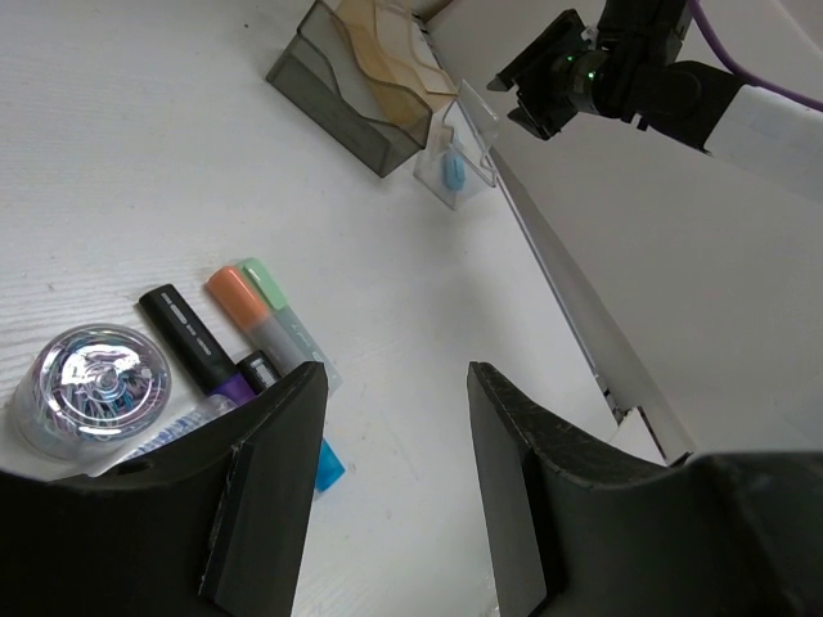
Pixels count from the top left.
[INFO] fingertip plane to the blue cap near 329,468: 2.1 in.
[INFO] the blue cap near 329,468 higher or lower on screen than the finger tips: Lower.
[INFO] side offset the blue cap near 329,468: Left by 2.1 in.
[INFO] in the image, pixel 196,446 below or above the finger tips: Below.
